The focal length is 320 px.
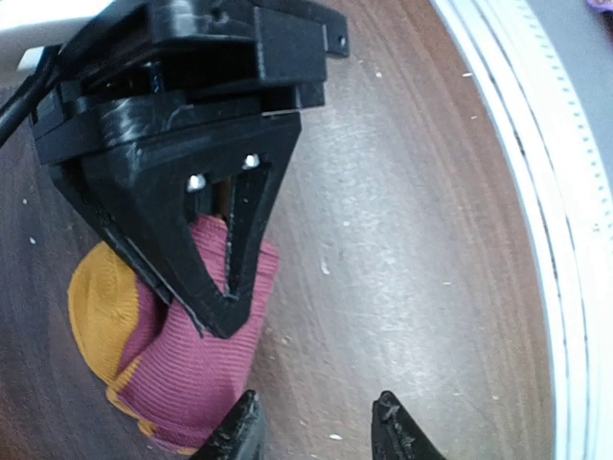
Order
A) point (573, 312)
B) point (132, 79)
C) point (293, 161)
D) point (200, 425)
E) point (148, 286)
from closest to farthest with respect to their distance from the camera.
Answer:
point (132, 79) → point (200, 425) → point (148, 286) → point (293, 161) → point (573, 312)

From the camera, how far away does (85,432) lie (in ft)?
0.38

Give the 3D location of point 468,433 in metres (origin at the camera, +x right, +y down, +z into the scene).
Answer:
(0.093, 0.117, 0.155)

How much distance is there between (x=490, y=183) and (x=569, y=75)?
0.18 meters

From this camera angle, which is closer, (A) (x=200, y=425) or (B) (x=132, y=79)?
(B) (x=132, y=79)

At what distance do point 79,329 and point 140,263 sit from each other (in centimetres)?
5.5

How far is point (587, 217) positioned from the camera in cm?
18.9

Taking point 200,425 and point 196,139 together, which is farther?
point 200,425

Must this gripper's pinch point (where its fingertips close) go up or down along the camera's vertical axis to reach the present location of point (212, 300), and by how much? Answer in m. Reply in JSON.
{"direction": "up", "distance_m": 0.034}

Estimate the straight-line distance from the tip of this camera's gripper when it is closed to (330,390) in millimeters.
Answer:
53

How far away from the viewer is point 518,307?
169 millimetres

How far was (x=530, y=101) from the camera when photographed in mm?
189

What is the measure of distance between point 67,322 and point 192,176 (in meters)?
0.12

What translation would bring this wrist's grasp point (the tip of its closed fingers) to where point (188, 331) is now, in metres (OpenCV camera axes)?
(-0.045, -0.022, 0.009)

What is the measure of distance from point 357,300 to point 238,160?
93 millimetres

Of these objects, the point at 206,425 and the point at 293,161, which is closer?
the point at 206,425

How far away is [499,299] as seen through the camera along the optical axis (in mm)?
166

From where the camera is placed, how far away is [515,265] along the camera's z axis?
0.17 m

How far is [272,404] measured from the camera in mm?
137

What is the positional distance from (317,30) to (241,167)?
0.04 meters

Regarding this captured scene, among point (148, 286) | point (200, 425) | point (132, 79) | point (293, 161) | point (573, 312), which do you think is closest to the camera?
point (132, 79)

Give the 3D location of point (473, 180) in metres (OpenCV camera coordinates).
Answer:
(0.092, -0.034, 0.170)

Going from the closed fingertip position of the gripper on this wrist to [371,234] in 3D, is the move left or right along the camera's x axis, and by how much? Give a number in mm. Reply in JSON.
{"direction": "right", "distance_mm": 26}

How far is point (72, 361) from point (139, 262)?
0.262ft

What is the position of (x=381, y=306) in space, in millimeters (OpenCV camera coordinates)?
(32, 32, 151)

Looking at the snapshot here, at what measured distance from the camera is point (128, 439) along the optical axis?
12.0 cm

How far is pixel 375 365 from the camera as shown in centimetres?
14.8
